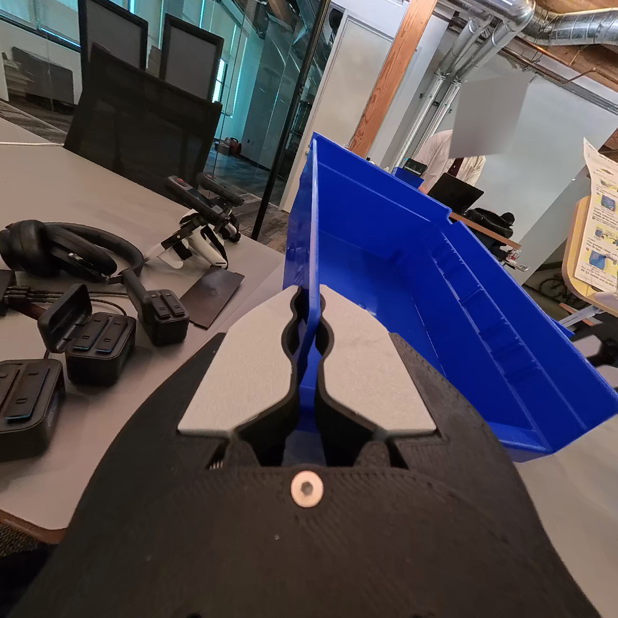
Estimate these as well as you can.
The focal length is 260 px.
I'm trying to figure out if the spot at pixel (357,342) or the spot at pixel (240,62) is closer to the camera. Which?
spot at pixel (357,342)
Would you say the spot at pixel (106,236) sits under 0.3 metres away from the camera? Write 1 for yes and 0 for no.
0
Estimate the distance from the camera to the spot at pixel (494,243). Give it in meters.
1.75
